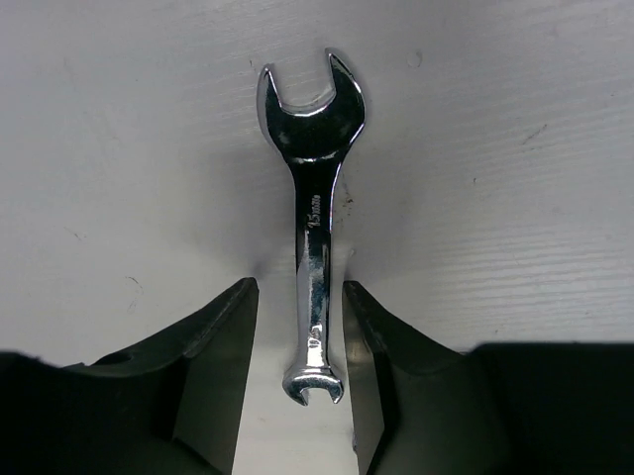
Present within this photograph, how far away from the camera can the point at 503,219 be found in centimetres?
12.9

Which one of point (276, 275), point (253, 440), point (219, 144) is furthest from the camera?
point (253, 440)

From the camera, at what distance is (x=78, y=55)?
11.2 cm

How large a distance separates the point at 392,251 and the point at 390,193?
0.02m

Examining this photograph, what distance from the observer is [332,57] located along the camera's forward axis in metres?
0.10

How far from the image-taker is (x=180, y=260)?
15.2 centimetres

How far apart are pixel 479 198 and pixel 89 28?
0.417ft

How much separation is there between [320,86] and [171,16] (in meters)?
0.04

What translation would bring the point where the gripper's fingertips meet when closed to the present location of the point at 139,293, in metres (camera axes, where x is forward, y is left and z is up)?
(0.015, 0.068, -0.004)

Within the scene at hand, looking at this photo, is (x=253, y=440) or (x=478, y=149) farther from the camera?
(x=253, y=440)

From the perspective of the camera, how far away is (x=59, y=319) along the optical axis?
0.585ft

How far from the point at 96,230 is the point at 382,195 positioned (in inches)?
4.26

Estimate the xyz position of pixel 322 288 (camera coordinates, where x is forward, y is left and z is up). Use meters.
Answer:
(0.150, -0.004, -0.017)

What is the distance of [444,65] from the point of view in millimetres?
105

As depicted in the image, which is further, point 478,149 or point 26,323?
point 26,323

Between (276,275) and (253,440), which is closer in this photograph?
(276,275)

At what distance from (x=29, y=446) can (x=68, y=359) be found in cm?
19.1

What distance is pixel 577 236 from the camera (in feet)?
0.43

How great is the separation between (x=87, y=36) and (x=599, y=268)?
182 millimetres

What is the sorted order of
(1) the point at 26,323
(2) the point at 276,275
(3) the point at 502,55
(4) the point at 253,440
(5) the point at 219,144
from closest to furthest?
(3) the point at 502,55, (5) the point at 219,144, (2) the point at 276,275, (1) the point at 26,323, (4) the point at 253,440

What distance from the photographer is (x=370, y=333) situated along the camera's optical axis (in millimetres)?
90

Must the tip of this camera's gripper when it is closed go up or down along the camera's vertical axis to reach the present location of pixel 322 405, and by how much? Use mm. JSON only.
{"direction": "down", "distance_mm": 66}

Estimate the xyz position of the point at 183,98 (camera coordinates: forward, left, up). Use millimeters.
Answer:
(116, 39, 44)

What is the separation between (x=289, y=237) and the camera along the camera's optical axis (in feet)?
0.46

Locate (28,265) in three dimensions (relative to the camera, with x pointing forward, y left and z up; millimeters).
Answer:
(161, 120, -9)

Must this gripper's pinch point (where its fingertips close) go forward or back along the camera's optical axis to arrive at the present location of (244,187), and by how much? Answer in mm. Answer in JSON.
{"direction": "back", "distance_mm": 18}

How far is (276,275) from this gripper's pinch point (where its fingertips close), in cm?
1.0
